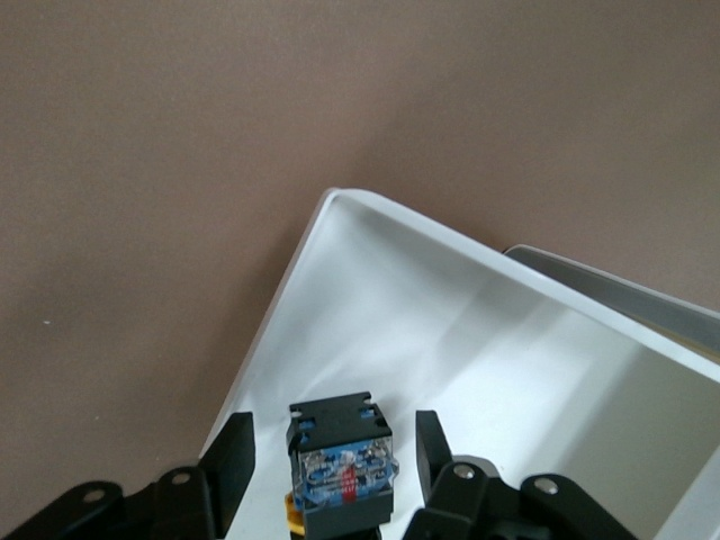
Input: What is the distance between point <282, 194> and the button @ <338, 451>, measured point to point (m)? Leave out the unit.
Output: 0.129
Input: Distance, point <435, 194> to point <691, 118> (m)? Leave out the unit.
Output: 0.180
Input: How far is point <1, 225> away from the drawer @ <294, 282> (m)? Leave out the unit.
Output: 0.142
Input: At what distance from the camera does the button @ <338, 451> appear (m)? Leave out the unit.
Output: 0.152
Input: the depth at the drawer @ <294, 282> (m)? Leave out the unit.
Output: 0.163
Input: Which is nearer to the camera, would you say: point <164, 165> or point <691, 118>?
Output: point <164, 165>
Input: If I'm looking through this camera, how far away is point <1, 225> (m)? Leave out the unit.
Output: 0.194
